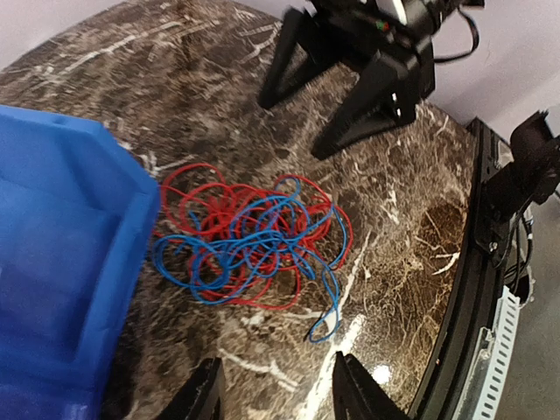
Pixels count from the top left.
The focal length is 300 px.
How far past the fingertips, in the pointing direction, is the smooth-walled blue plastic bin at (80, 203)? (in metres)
0.156
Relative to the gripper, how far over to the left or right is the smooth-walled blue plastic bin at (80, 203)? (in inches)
left: 7.1
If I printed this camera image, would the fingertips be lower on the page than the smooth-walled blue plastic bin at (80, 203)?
yes
